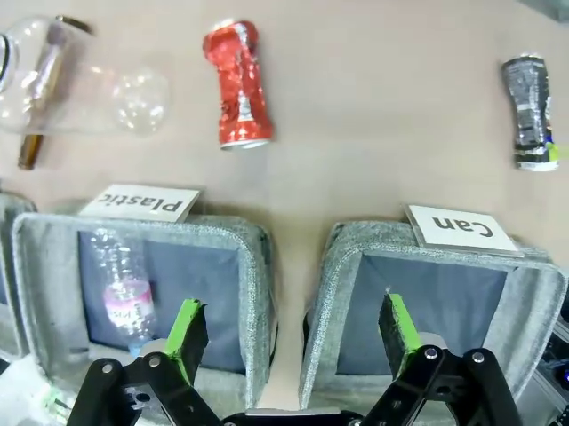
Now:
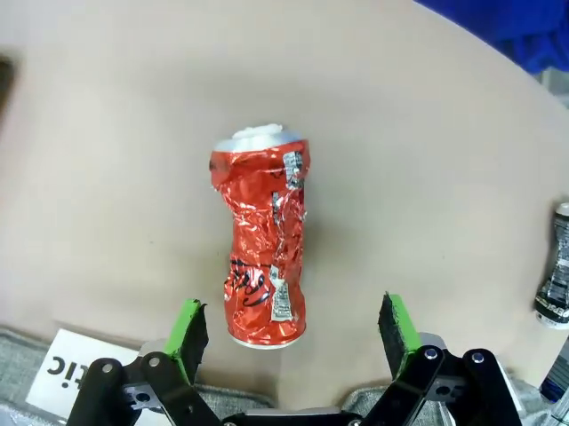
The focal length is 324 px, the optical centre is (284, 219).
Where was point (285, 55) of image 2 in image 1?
out of view
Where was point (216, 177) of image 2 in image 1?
[205, 51]
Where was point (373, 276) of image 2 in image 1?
[330, 116]
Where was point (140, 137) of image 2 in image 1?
[168, 50]
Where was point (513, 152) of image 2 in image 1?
[436, 22]
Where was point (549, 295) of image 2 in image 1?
[523, 143]
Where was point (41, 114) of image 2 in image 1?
[109, 51]
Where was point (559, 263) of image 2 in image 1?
[519, 109]
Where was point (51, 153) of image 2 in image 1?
[115, 71]
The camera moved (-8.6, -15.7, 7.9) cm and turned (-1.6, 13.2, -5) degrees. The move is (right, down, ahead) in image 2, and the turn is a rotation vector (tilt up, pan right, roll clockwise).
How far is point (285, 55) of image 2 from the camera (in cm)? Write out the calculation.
Match in image 1: out of view, so can't triangulate
Estimated depth ≈ 19.3 cm
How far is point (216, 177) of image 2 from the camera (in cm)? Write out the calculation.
Match in image 1: (205, 51)
Lens distortion: too large to triangulate
Estimated depth ≈ 17.3 cm
